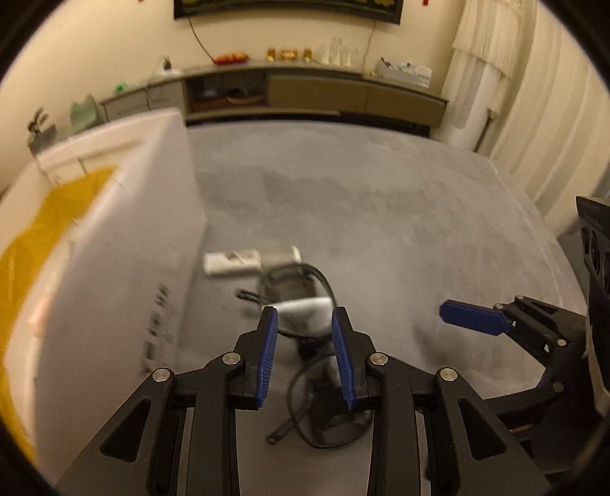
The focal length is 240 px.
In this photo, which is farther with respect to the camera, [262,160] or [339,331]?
[262,160]

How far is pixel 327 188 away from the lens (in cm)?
26.6

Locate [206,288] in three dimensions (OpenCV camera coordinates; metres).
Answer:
(-0.078, 0.029, 0.179)

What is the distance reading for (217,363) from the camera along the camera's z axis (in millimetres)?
73

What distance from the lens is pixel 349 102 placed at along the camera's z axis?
114.6 cm

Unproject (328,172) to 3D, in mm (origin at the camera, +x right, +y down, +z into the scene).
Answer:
(34, -103, 288)

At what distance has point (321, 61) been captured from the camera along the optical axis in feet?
3.653

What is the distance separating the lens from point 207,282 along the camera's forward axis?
182mm

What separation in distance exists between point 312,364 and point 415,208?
21.5 centimetres

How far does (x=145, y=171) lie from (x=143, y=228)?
0.105 feet

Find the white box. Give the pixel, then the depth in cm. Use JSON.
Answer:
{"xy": [126, 267], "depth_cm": 9.1}

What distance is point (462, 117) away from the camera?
3.688 ft

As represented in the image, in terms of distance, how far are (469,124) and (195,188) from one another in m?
1.786

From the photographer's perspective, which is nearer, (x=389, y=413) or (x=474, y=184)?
(x=389, y=413)

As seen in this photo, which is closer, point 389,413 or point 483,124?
point 389,413

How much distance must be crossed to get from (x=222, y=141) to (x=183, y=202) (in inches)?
8.65

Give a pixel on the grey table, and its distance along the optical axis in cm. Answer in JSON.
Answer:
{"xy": [381, 210], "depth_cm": 25.0}

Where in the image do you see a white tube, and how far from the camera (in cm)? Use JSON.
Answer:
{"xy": [248, 261], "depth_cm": 19.5}

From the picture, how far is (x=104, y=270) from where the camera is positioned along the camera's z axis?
74 mm

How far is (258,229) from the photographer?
22.1cm
